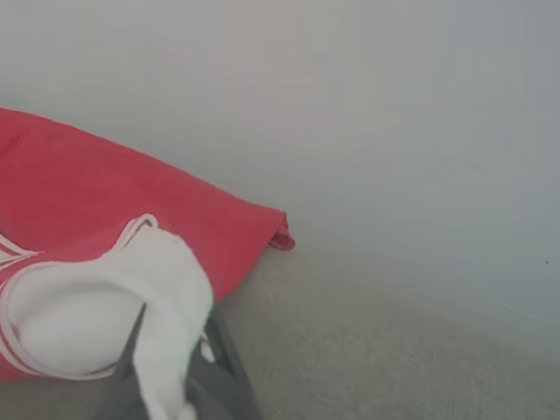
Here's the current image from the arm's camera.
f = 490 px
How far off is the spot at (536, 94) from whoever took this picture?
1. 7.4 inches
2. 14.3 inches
2

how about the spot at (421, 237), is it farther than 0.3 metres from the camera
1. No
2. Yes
2

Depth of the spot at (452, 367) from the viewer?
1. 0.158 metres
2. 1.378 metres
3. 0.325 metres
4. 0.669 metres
3

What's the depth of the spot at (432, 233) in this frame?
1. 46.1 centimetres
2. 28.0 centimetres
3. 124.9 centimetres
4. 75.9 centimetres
1

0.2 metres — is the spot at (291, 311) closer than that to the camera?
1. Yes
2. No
2

